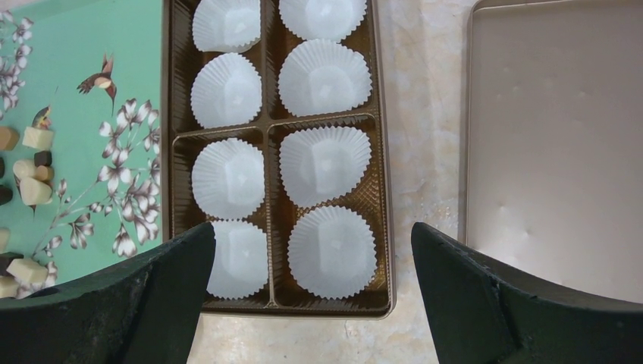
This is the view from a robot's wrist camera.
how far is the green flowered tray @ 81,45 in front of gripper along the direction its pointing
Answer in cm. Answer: 31.0 centimeters
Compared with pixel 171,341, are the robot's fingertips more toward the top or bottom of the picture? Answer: top
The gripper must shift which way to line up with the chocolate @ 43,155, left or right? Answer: left
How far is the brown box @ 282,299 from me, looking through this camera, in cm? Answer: 27.3 centimeters
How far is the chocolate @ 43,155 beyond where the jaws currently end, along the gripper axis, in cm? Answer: 19.9 centimeters
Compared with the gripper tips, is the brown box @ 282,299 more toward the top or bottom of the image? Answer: bottom
